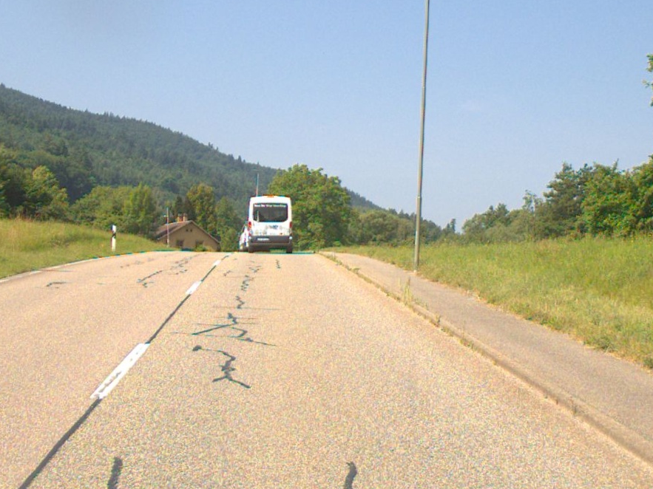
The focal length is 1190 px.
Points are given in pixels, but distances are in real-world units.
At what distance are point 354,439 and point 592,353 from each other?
5.61m

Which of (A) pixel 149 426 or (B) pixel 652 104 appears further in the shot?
(B) pixel 652 104

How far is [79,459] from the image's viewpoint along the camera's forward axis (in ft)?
23.9

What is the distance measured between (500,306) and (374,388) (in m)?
8.92

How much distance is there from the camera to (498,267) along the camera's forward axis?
24827mm

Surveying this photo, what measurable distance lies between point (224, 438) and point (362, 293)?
48.3ft

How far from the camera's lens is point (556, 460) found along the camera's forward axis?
24.9 feet

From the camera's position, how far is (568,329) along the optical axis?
15419 mm

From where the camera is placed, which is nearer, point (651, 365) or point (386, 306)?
point (651, 365)

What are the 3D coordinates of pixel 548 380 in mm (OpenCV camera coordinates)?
(1948, 1133, 10562)

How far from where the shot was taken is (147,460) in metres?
7.27

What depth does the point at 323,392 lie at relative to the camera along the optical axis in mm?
10275

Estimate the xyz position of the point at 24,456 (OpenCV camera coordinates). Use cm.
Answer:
(-183, 122, 725)

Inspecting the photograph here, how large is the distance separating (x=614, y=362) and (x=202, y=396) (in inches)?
182

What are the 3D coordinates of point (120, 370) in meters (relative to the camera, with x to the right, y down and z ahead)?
(-1.94, 1.12, 11.20)

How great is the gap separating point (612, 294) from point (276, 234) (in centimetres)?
3609

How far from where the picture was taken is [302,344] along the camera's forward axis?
13795 mm

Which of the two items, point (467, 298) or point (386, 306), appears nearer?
point (386, 306)

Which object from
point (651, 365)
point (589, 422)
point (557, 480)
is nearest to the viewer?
point (557, 480)

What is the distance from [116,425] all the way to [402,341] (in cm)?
622

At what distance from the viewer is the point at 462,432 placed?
8.43 m

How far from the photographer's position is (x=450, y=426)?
341 inches

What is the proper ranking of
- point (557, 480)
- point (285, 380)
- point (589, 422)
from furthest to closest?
point (285, 380) → point (589, 422) → point (557, 480)
